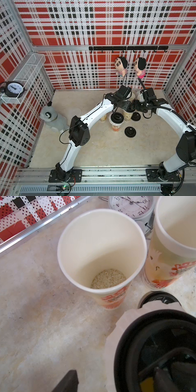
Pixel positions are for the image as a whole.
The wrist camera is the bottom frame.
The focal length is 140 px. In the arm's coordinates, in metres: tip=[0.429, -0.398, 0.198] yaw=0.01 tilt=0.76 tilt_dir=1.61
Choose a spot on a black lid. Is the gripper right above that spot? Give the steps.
Black lid: pixel (128, 348)
Going straight down, the gripper lands at: (114, 374)
Offset right in the picture ~ 0.010 m
Offset up in the picture ~ 0.018 m
Picture right, in the arm's axes = (cos(yaw), sin(yaw)) = (cos(0.01), sin(0.01)) = (1.000, 0.010)
Picture up, in the arm's axes = (-sin(yaw), cos(yaw)) = (-0.010, 1.000)
Move = offset right * picture right + offset up * picture up = 0.010 * (1.000, 0.010) + 0.018 * (-0.010, 1.000) = (0.010, 0.018) m
New position = tip + move = (0.429, -0.398) + (0.010, 0.018) = (0.439, -0.380) m
Distance to move = sqrt(0.010**2 + 0.018**2) = 0.021 m
Lined up (within 0.02 m)? 0.021 >= 0.02, so no
